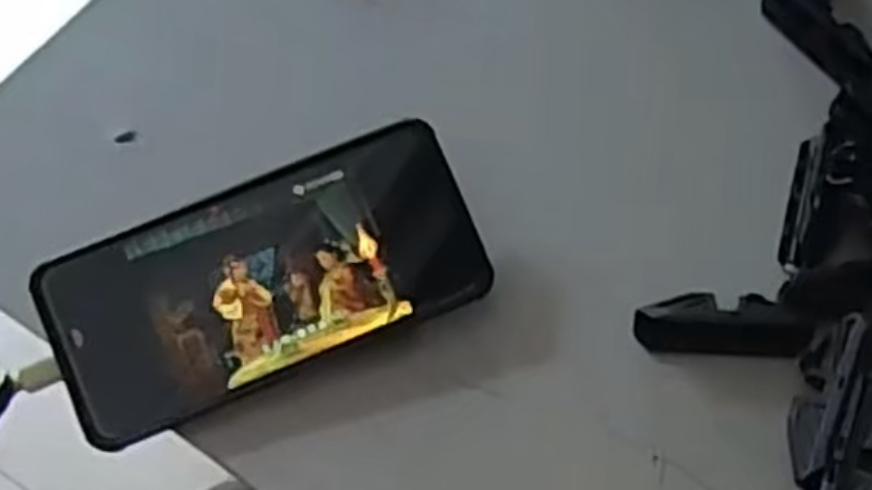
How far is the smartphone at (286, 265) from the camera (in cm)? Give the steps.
Edges: (56, 366), (464, 203)
Actual size across the view ≈ 17.7 cm
Size in the image = √((464 − 56)² + (366 − 203)²) = 439 px
Focal length ≈ 990 px
Distance from the camera = focal length × actual size / size in the image = 990 × 17.7 / 439 = 39.9 cm
